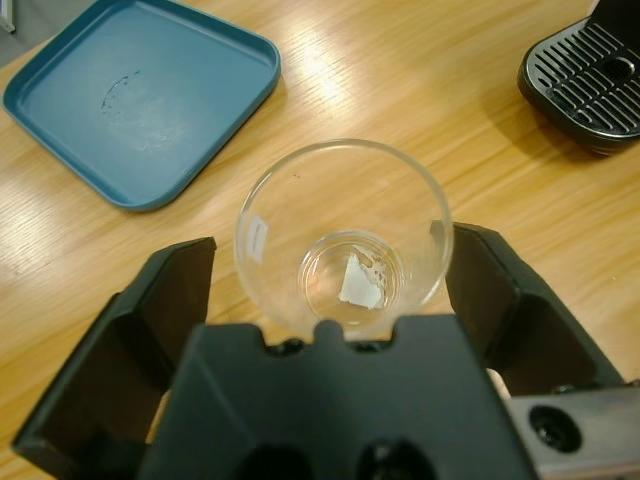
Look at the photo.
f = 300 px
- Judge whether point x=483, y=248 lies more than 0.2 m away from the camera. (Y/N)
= N
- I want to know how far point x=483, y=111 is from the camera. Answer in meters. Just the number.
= 0.201
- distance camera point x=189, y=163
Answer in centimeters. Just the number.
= 21.6
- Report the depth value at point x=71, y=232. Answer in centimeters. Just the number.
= 21.4
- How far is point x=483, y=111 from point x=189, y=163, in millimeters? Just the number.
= 209
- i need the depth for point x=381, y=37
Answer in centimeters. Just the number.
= 23.4
